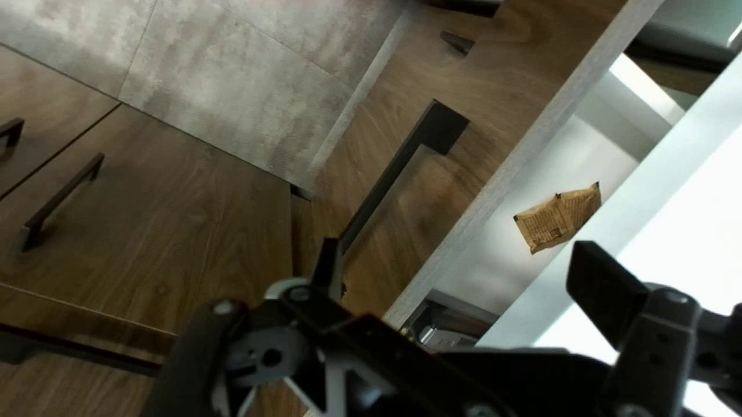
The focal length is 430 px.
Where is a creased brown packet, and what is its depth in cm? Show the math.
Location: (559, 218)
Edges: (523, 237), (600, 197)
Size in pixels = sqrt((600 - 523)^2 + (237 - 197)^2) = 87 px
Actual size: about 8.5 cm
Distance from the camera = focal length * actual size / size in pixels = 430 * 8.5 / 87 = 42.0 cm
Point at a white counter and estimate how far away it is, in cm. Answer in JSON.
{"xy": [695, 232], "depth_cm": 26.8}
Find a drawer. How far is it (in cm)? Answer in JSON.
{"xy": [513, 167], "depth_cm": 27.9}
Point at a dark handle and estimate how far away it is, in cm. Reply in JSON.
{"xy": [400, 162], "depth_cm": 34.3}
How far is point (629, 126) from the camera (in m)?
0.40
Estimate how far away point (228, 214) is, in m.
0.76
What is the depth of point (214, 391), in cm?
8.1
